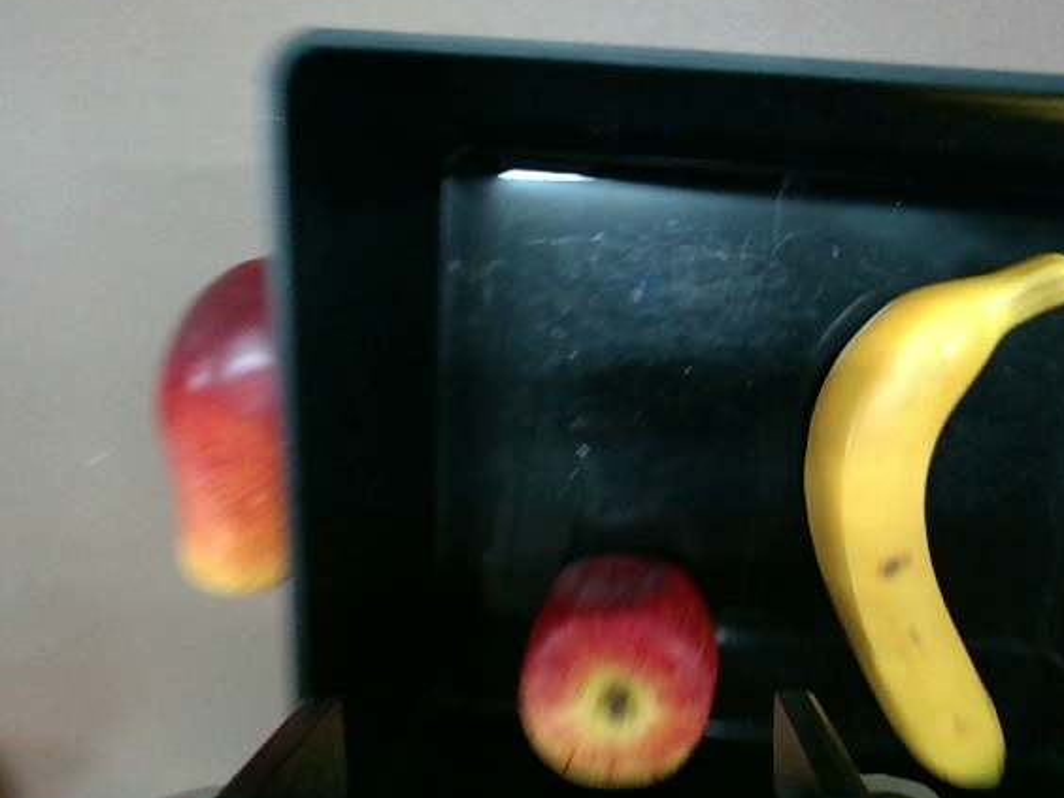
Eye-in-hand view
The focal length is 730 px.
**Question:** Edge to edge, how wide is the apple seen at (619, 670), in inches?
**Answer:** 2.4 in.

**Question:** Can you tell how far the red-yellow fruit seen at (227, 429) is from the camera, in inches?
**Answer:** 8.7 in.

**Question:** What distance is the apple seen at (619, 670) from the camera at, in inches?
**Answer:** 8.8 in.

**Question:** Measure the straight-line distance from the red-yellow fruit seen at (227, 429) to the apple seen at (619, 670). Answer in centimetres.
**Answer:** 14.0 cm.

